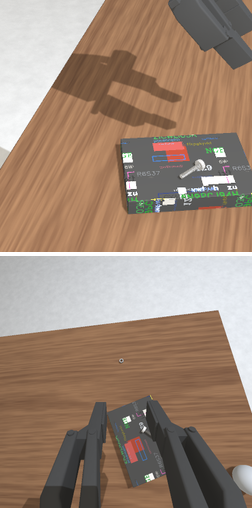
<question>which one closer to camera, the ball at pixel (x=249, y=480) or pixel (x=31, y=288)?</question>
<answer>The ball at pixel (x=249, y=480) is closer to the camera.</answer>
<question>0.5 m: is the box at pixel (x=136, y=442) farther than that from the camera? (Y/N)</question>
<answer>N</answer>
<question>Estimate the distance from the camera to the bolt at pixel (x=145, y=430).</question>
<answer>It's roughly 0.26 m from the lens.</answer>
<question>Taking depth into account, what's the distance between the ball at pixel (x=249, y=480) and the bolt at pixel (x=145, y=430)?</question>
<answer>Looks like 0.17 m.</answer>
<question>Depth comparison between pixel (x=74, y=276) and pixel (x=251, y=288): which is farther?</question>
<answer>I think pixel (x=74, y=276).</answer>
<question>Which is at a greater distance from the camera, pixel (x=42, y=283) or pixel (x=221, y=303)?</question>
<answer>The farther one is pixel (x=42, y=283).</answer>
